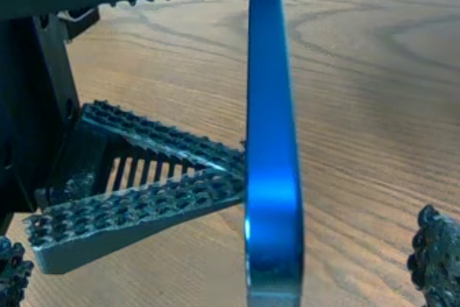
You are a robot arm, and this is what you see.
Give the fingertip-relative position of the phone, gripper frame. In centimeters, please.
1 to the right, 4 up, 2 back
